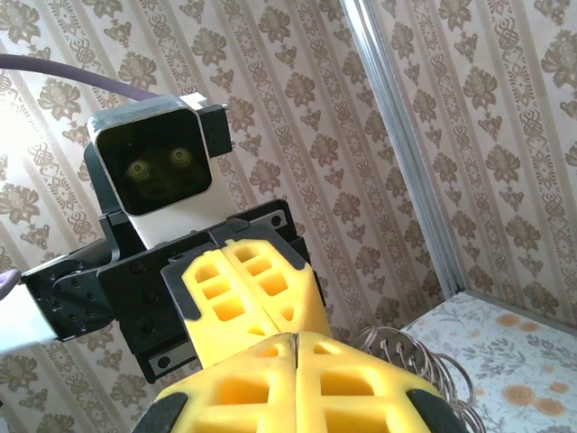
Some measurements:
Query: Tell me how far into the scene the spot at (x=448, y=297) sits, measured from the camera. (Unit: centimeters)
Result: around 87 cm
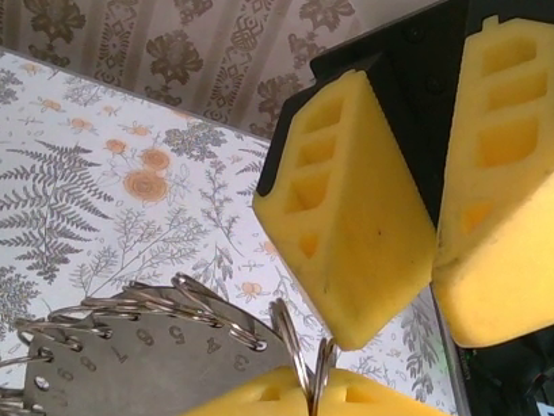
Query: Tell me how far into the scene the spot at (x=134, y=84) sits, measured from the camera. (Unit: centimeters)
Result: around 67 cm
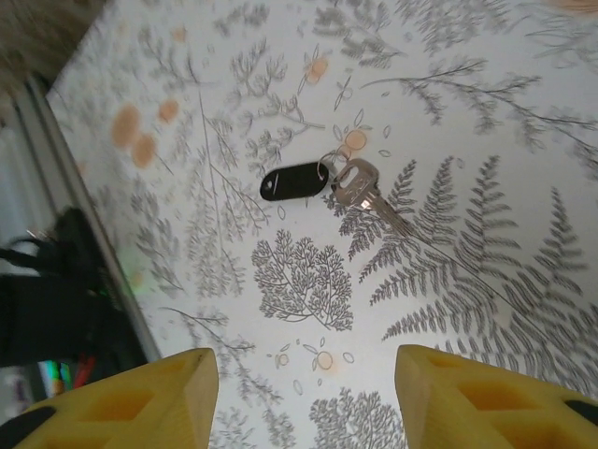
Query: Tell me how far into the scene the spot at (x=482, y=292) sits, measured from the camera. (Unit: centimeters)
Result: around 16 cm
